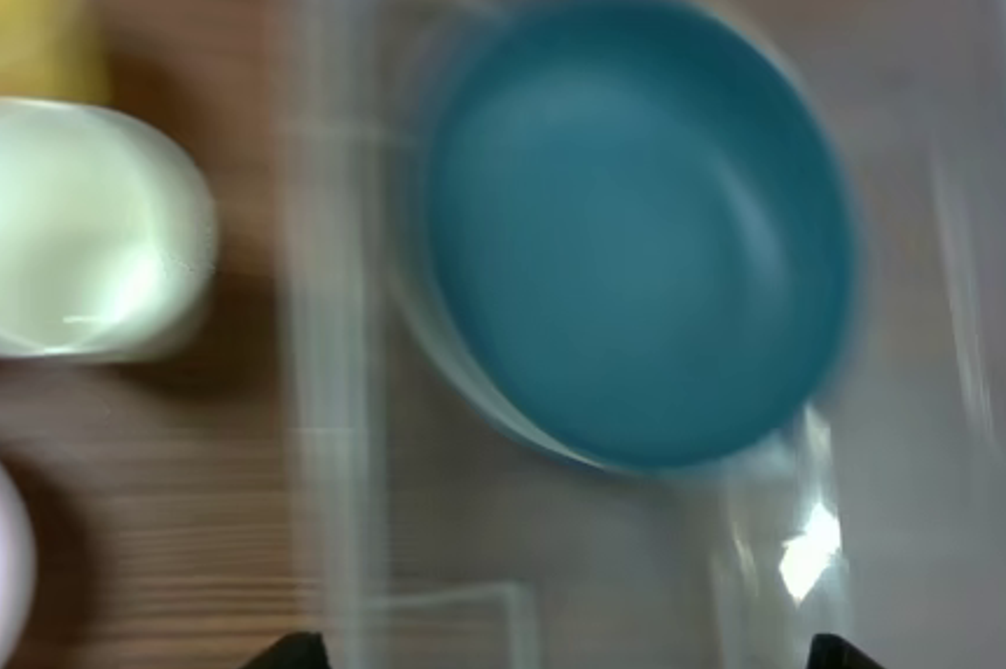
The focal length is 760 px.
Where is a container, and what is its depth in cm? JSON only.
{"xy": [572, 611], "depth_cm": 34.6}
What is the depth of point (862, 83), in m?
0.445
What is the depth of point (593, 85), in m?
0.344
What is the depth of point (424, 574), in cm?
32.6
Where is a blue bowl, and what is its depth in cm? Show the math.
Pixel: (632, 258)
Opposite edges: (415, 232), (852, 232)
Apparent span = 852 - 415 = 437 px
Actual span: about 20.4 cm
Depth = focal length * actual span / apparent span = 760 * 20.4 / 437 = 35.5 cm
